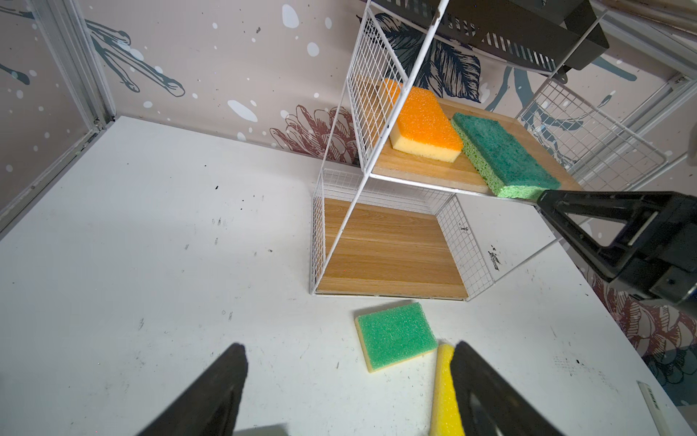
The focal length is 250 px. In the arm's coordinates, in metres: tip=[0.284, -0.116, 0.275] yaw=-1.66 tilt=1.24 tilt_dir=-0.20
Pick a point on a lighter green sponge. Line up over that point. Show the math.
Lighter green sponge: at (395, 335)
Spot straight below the gripper: (273, 426)
Gap right in the picture ≈ 0.159 m
Gap up in the picture ≈ 0.100 m
Picture right, in the arm's axes = (cos(yaw), sin(yaw)) = (cos(-1.66), sin(-1.66)) = (-0.089, -0.996)
Picture up, in the arm's axes = (-sin(yaw), cos(yaw)) = (0.996, -0.089)
Move = gap right × picture right + gap up × picture up = 0.159 × (-0.089, -0.996) + 0.100 × (0.996, -0.089) = (0.085, -0.167) m
Target = tip + move = (0.284, -0.116) + (0.085, -0.167) = (0.369, -0.283) m
Length of the move = √(0.085² + (-0.167)²) = 0.187 m
Already lined up (within 0.02 m)? 0.187 ≥ 0.02, so no
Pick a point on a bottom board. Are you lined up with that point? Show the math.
Bottom board: at (390, 258)
Spot straight below the gripper: (273, 426)
Gap right in the picture ≈ 0.170 m
Gap up in the picture ≈ 0.231 m
Picture right, in the arm's axes = (cos(yaw), sin(yaw)) = (cos(-1.66), sin(-1.66)) = (-0.089, -0.996)
Picture up, in the arm's axes = (-sin(yaw), cos(yaw)) = (0.996, -0.089)
Move = gap right × picture right + gap up × picture up = 0.170 × (-0.089, -0.996) + 0.231 × (0.996, -0.089) = (0.215, -0.190) m
Target = tip + move = (0.284, -0.116) + (0.215, -0.190) = (0.499, -0.306) m
Length of the move = √(0.215² + (-0.190)²) = 0.287 m
Lined up (within 0.02 m)? 0.287 ≥ 0.02, so no
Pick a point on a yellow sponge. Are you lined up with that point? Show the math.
Yellow sponge: at (422, 135)
Spot straight below the gripper: (273, 426)
Gap right in the picture ≈ 0.078 m
Gap up in the picture ≈ 0.185 m
Picture right, in the arm's axes = (cos(yaw), sin(yaw)) = (cos(-1.66), sin(-1.66)) = (-0.089, -0.996)
Picture up, in the arm's axes = (-sin(yaw), cos(yaw)) = (0.996, -0.089)
Move = gap right × picture right + gap up × picture up = 0.078 × (-0.089, -0.996) + 0.185 × (0.996, -0.089) = (0.177, -0.094) m
Target = tip + move = (0.284, -0.116) + (0.177, -0.094) = (0.461, -0.210) m
Length of the move = √(0.177² + (-0.094)²) = 0.200 m
Lined up (within 0.02 m)? 0.200 ≥ 0.02, so no
